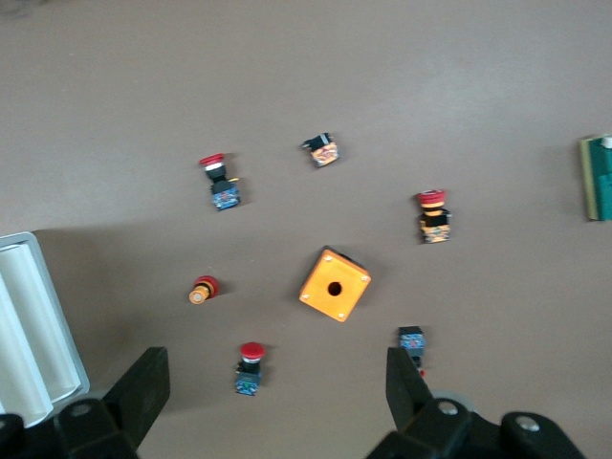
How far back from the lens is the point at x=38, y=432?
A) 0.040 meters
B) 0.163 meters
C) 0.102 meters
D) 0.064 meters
C
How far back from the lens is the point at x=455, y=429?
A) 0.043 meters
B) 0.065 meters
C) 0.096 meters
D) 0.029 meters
C
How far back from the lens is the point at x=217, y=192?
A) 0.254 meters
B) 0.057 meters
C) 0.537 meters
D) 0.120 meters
C
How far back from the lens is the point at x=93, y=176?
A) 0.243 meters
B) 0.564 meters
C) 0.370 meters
B
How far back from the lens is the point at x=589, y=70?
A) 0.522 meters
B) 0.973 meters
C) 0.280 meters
A
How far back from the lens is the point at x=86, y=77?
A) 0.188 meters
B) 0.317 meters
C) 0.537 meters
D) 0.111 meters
C
